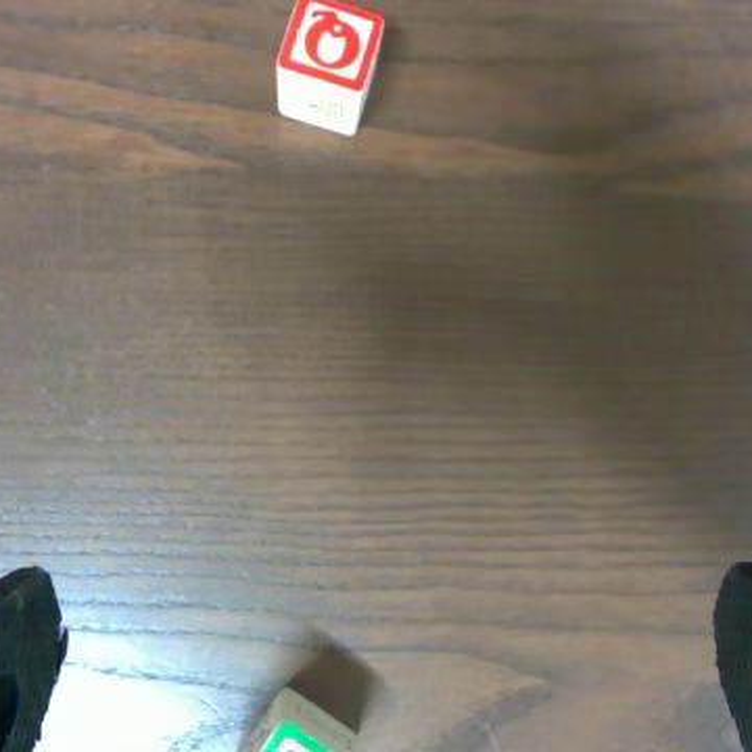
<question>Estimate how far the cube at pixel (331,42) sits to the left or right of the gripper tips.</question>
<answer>Probably 17 mm left.</answer>
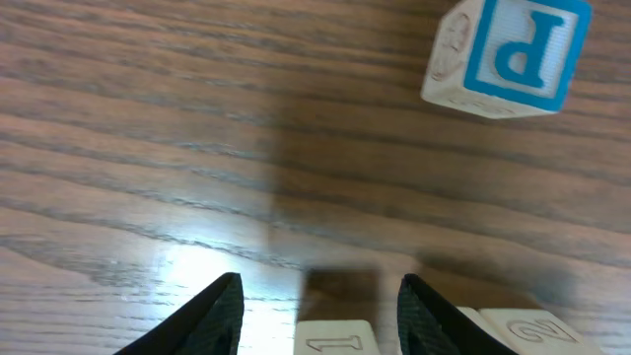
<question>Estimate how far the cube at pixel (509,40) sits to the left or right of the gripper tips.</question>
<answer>Probably 51 mm right.</answer>
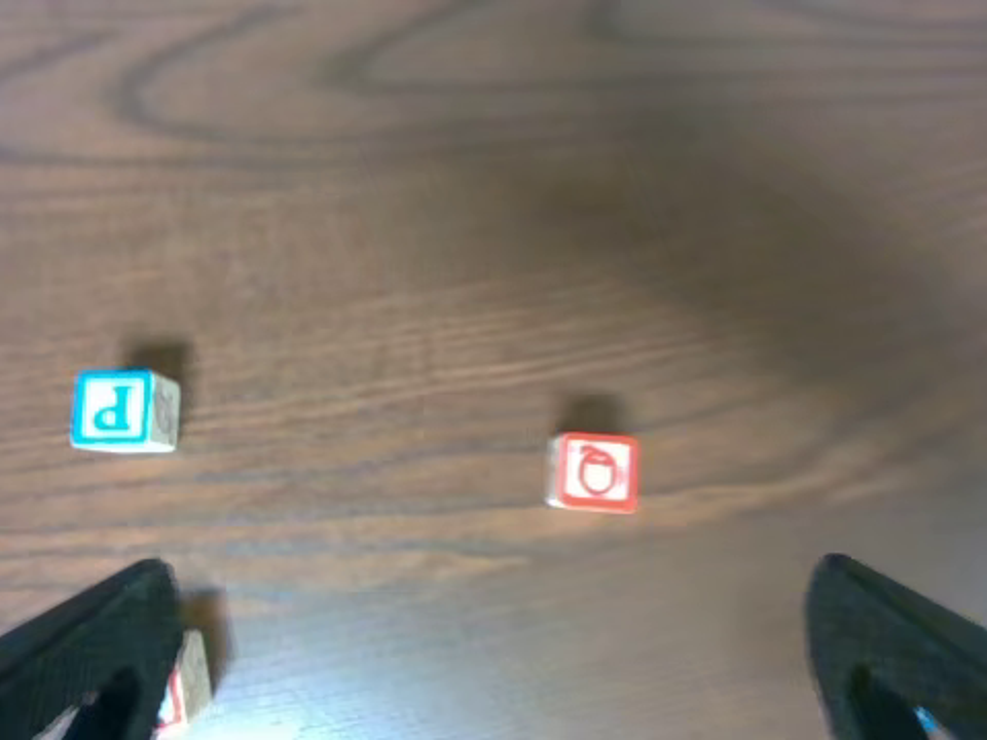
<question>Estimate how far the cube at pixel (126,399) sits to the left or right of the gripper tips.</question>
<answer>Probably 143 mm left.</answer>
